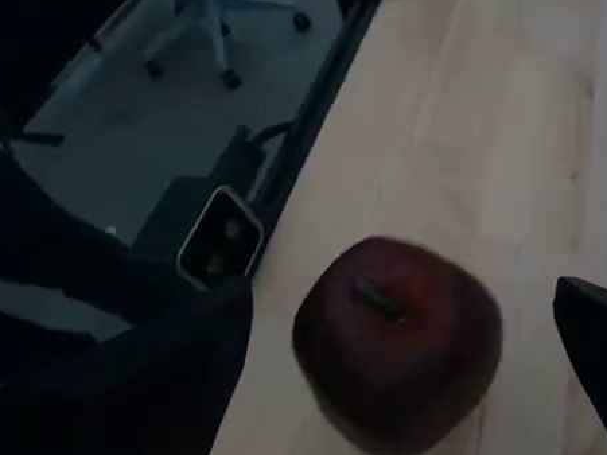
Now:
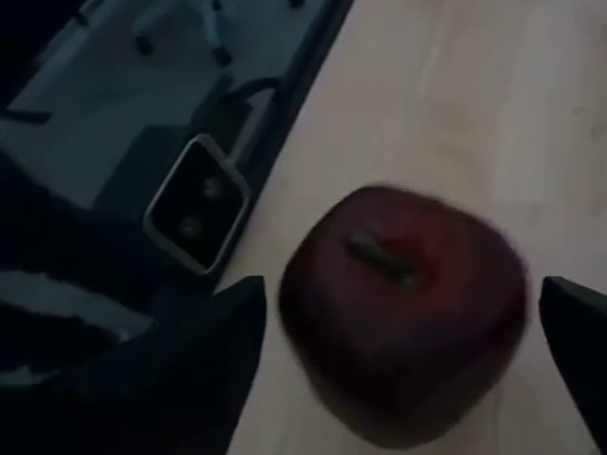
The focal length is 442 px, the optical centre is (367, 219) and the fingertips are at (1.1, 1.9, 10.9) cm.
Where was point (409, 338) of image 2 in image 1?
[401, 368]
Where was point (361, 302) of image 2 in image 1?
[363, 338]
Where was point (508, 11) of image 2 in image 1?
[498, 61]
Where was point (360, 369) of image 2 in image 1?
[361, 393]
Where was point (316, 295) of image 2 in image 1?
[326, 333]
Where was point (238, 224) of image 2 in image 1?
[254, 260]
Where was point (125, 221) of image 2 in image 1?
[158, 262]
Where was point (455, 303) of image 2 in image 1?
[439, 339]
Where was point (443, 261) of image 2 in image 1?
[429, 305]
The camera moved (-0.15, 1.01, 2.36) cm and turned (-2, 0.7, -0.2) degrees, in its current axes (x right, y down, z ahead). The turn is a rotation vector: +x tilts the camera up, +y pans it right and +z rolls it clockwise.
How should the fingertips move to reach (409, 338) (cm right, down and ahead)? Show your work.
In image 1: (401, 368)
Lens distortion: small
Without the rotation = (401, 368) rotated by (2, -0.7, 0.2) degrees = (395, 351)
Parallax in x = 395 - 409 = -14 px
Pixels from centre = 395 - 367 = 28 px
Depth = (focal length * move right - pixels from centre * move ahead) / parallax = (442 * (-0.15) - 28 * 2.36) / (-14) = (-66.3 - 66.08) / (-14) = -132.38 / (-14) = 9.5 cm
Right of the camera = (x - centre x) * depth / focal length = (409 - 367) * 9.5 / 442 = 0.9 cm
Down from the camera = (y - centre y) * depth / focal length = (338 - 219) * 9.5 / 442 = 2.6 cm
From the fingertips = (right, down, depth) - fingertips = (0.9, 2.6, 9.5) - (1.1, 1.9, 10.9) = (-0.2, 0.7, -1.4) cm
Is that point where the fingertips would close? yes
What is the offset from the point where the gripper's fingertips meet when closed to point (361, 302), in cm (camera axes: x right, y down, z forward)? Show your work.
In image 1: (363, 338)
Lens distortion: small
Without the rotation = (363, 338) rotated by (2, -0.7, 0.2) degrees = (357, 322)
Parallax in y = 322 - 302 = 20 px
Pixels from centre = 322 - 219 = 103 px
Depth = (focal length * move down - pixels from centre * move ahead) / parallax = (442 * 1.01 - 103 * 2.36) / 20 = (446.42 - 243.08) / 20 = 203.34 / 20 = 10.2 cm
Right of the camera = (x - centre x) * depth / focal length = (361 - 367) * 10.2 / 442 = -0.1 cm
Down from the camera = (y - centre y) * depth / focal length = (302 - 219) * 10.2 / 442 = 1.9 cm
From the fingertips = (right, down, depth) - fingertips = (-0.1, 1.9, 10.2) - (1.1, 1.9, 10.9) = (-1.2, 0.0, -0.7) cm
Is that point where the fingertips would close? yes
